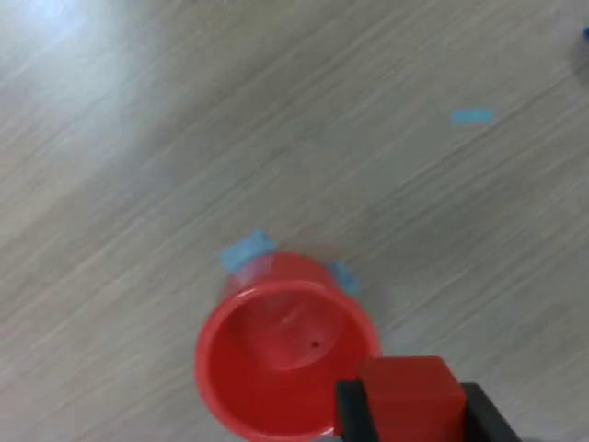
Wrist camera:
estimated depth of the spot at (x=403, y=19) (m):
0.32
the spot at (x=68, y=284) distance from viewpoint (m):
0.35
the spot at (x=558, y=365) depth value (m):
0.38
camera depth of the spot at (x=167, y=261) (m):
0.35
depth to the spot at (x=218, y=159) (m):
0.33
lens-to-spot at (x=546, y=79) distance (m):
0.33
